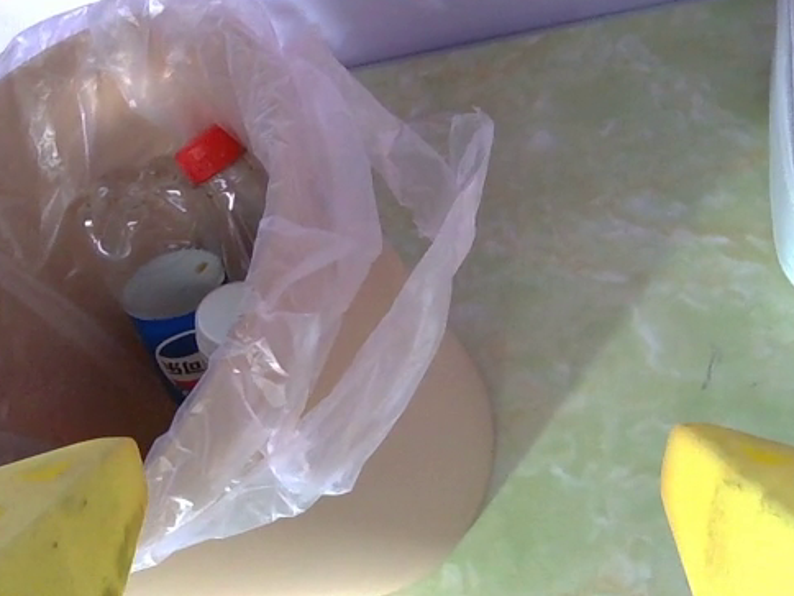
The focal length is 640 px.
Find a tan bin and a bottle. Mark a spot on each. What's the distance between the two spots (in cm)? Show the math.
Tan bin: pixel (430, 486), depth ≈ 32.0 cm
Bottle: pixel (143, 224), depth ≈ 31.2 cm
Difference across the image ≈ 19.3 cm
Depth difference = 32.0 - 31.2 = 0.8 cm
Straight-line distance = sqrt(difference across the image^2 + depth difference^2) = sqrt(19.3^2 + 0.8^2) = 19.3 cm
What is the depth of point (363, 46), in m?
0.642
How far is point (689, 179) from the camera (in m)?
0.439
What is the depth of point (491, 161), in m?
0.514
